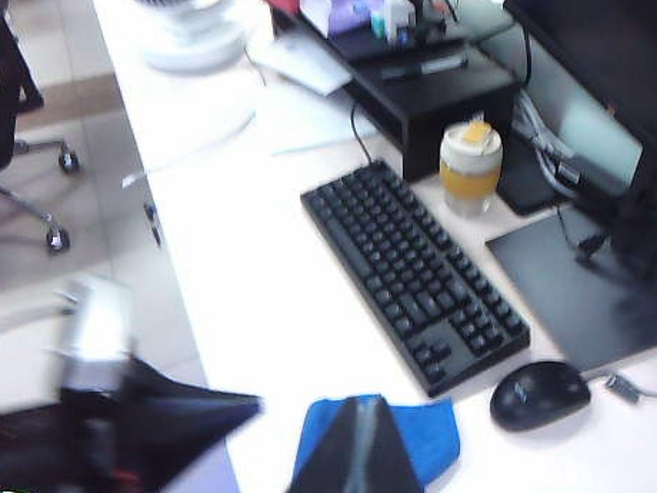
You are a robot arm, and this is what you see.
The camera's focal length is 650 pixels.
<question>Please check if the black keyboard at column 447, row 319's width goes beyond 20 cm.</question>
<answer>No.</answer>
